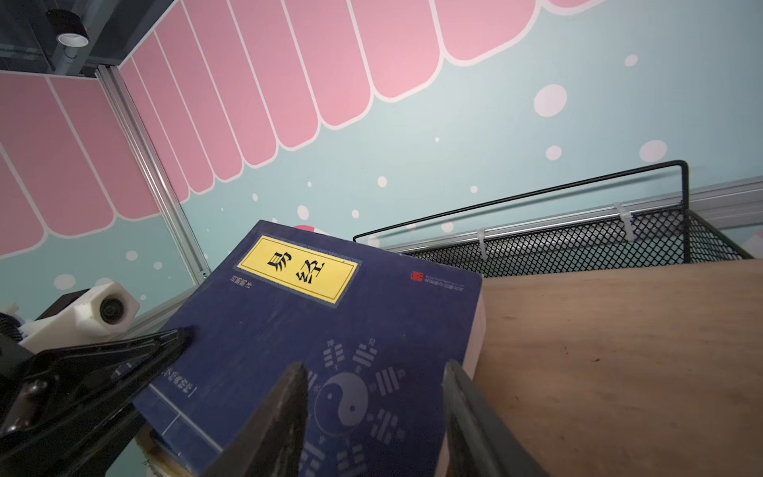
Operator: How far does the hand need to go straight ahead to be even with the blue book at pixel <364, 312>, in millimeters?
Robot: 53 millimeters
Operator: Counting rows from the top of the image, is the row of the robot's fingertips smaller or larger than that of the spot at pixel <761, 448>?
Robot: smaller
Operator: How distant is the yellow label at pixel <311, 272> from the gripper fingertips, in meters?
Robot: 0.097 meters
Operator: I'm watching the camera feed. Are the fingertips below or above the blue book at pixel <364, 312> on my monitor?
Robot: below
